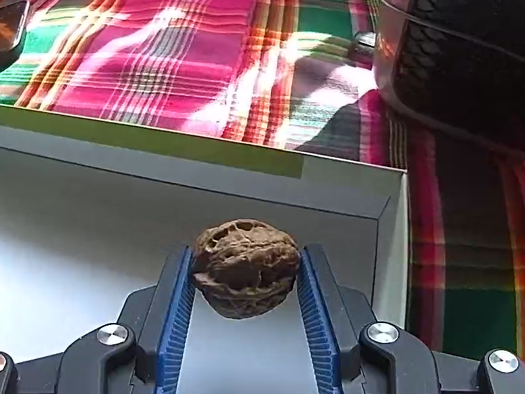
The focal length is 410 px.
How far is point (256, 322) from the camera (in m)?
0.14
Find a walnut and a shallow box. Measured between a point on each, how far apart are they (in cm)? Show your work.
Walnut: at (246, 264), depth ≈ 10.5 cm
Shallow box: at (73, 210), depth ≈ 17.1 cm
Offset in the image plane ≈ 7.7 cm
Depth offset = 17.1 - 10.5 = 6.6 cm
Straight-line distance = sqrt(offset in the image plane^2 + depth offset^2) = sqrt(7.7^2 + 6.6^2) = 10.1 cm
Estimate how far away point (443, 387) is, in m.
0.06
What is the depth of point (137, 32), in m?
0.26
